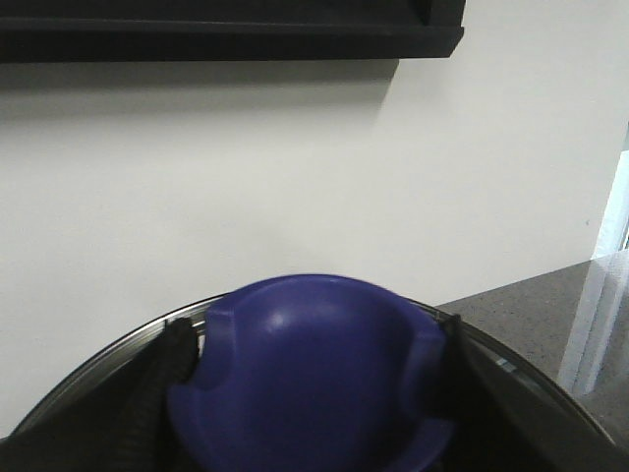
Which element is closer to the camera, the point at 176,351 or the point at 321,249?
the point at 176,351

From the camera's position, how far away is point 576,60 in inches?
22.09

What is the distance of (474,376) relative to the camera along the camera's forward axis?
88mm

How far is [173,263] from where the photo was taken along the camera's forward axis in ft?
1.336

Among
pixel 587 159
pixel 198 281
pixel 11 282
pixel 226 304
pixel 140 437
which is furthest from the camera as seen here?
pixel 587 159

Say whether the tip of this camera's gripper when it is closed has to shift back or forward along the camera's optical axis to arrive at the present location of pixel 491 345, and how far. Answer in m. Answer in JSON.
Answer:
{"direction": "forward", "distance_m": 0.045}

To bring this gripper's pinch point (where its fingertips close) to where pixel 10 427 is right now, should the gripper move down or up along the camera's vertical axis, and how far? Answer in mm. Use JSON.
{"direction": "down", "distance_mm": 135}

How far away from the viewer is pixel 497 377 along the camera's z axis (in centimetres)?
8.8

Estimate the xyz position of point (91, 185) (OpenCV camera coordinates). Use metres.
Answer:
(-0.163, -0.023, 0.357)

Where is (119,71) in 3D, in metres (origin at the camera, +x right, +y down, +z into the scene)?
(-0.137, -0.102, 0.342)

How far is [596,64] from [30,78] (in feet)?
1.928

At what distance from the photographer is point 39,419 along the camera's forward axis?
0.135m

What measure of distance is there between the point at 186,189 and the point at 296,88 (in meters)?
0.125

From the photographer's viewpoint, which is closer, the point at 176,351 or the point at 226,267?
the point at 176,351

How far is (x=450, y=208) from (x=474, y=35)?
181mm

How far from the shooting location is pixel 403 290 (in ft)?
1.816

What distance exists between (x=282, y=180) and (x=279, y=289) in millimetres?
315

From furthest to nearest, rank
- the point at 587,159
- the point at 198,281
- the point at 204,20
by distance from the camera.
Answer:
the point at 587,159 > the point at 198,281 > the point at 204,20

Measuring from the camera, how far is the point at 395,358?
11.2 cm

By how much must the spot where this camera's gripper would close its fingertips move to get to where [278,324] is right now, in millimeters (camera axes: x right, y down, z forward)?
(-8, -7, 2)

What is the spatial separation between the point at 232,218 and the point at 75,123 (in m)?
0.141

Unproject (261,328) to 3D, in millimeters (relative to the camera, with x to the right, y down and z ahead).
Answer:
(-13, 27, 116)

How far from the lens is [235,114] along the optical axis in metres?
0.392

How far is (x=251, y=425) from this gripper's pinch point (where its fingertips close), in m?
0.022

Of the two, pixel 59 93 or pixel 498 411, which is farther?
pixel 59 93

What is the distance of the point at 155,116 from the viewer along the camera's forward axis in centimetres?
36.3

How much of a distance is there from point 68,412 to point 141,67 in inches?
12.53
